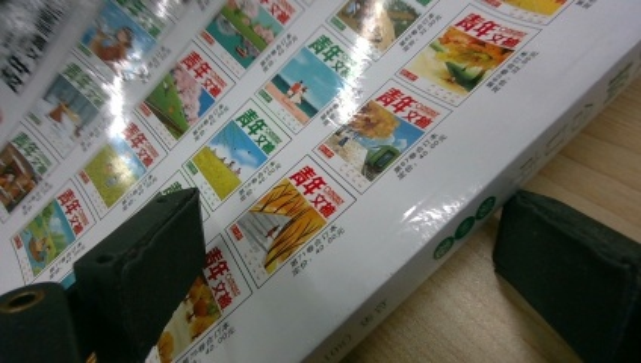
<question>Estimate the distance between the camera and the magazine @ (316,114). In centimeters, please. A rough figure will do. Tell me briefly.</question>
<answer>Measured from the camera, the magazine @ (316,114) is 10 centimeters away.</answer>
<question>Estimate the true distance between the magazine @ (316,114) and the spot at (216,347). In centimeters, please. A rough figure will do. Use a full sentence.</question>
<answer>The vector from the magazine @ (316,114) to the spot at (216,347) has a length of 7 centimeters.</answer>
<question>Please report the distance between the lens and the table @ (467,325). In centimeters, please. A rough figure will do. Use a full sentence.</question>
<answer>The z-distance from the camera to the table @ (467,325) is 9 centimeters.</answer>
